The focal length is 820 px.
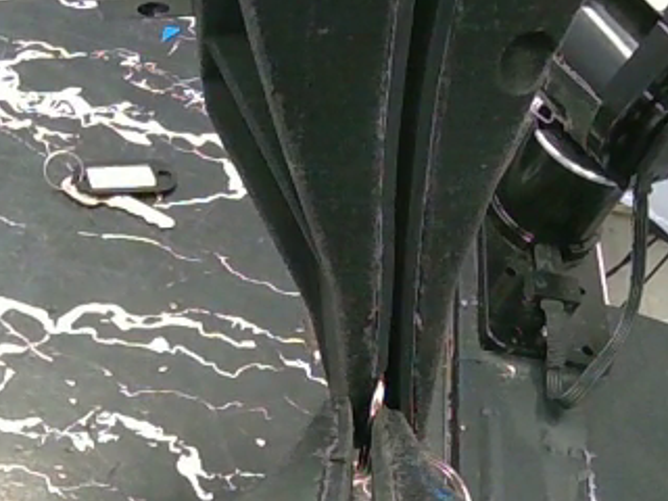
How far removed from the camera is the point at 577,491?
1.156 ft

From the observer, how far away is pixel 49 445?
0.301 m

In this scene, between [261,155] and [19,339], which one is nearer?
[261,155]

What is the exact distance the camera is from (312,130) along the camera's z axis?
0.111 m

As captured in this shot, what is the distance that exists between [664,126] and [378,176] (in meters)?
0.275

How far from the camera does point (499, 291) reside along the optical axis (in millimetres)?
414

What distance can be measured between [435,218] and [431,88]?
2.2 cm

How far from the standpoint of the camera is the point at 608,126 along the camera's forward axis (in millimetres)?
357

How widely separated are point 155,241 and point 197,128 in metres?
0.084

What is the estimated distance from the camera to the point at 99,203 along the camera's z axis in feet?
1.263

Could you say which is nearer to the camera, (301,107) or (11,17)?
(301,107)

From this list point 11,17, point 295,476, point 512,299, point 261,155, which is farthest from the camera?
point 11,17

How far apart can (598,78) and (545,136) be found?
0.055 meters

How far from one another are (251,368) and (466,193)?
0.240 metres

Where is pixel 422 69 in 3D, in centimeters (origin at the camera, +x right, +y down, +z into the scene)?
(1.2, -2.3, 10.8)

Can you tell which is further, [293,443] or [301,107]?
[293,443]

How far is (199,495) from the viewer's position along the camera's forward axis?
0.304 m

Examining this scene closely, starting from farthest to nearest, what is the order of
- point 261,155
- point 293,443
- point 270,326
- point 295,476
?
point 270,326 > point 293,443 > point 261,155 > point 295,476

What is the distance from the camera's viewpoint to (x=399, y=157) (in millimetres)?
119

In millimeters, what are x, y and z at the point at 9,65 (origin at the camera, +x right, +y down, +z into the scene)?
(-164, -93, 431)

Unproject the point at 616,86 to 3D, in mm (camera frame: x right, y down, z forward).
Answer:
(121, -70, 351)

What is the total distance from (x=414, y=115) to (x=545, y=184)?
0.318m

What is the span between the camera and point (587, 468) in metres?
0.361
